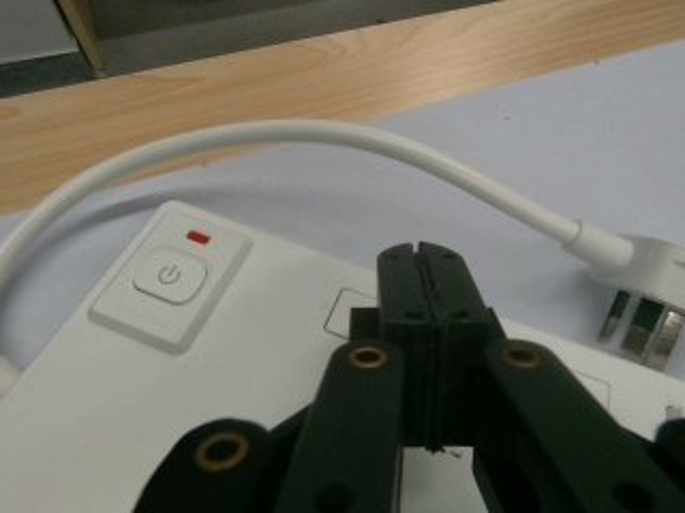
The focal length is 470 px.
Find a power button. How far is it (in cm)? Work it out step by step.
Position in the image: (170, 274)
Opposite edges: (162, 297), (179, 253)
Apparent size = √((179 − 162)² + (297 − 253)²) = 47 px
Real size ≈ 1.3 cm
Distance from the camera = focal length × real size ÷ apparent size = 470 × 1.3 ÷ 47 = 13.0 cm
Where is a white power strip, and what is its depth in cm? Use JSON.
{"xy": [200, 336], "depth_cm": 11.9}
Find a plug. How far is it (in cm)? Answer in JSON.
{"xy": [683, 283], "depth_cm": 12.7}
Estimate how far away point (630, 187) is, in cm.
19.1
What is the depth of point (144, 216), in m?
0.168
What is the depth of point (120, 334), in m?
0.118
